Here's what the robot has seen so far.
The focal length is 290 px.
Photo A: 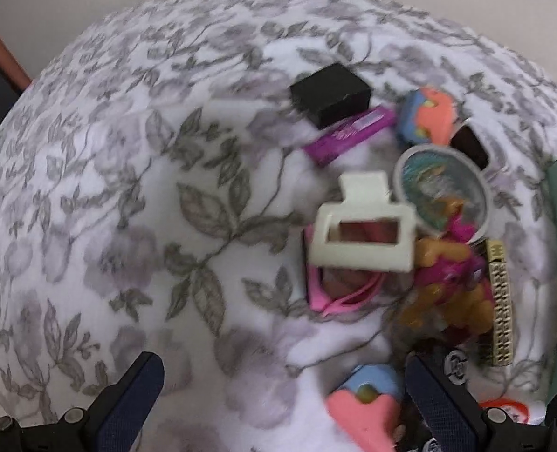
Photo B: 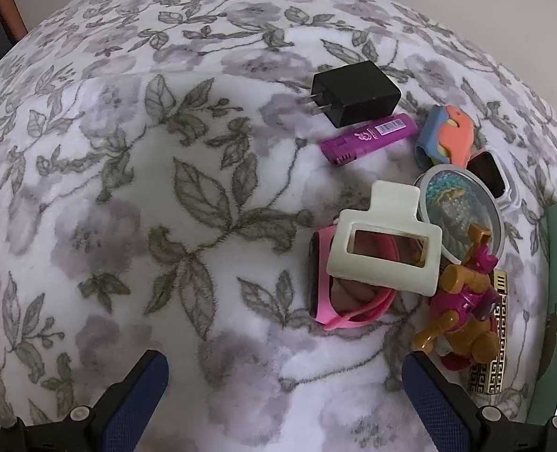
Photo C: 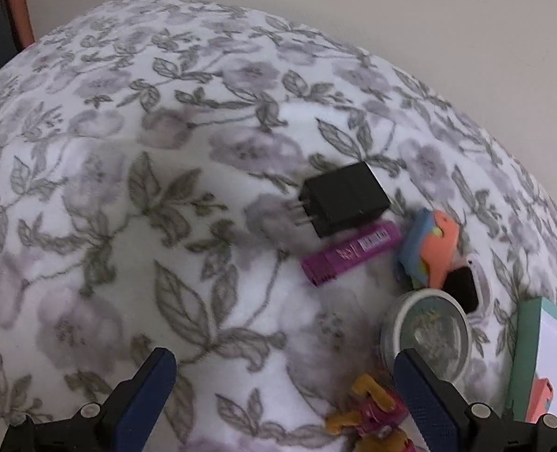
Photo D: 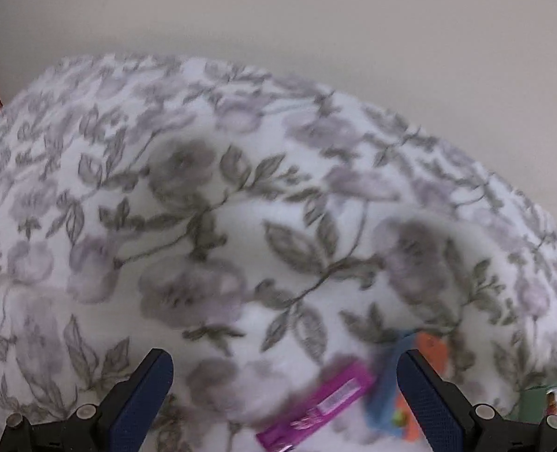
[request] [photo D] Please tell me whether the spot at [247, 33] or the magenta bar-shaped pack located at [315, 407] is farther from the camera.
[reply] The spot at [247, 33]
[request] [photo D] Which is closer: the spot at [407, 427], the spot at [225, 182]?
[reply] The spot at [407, 427]
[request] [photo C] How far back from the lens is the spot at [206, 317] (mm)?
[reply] Approximately 164 millimetres
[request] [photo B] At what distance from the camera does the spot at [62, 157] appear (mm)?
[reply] Approximately 179 millimetres
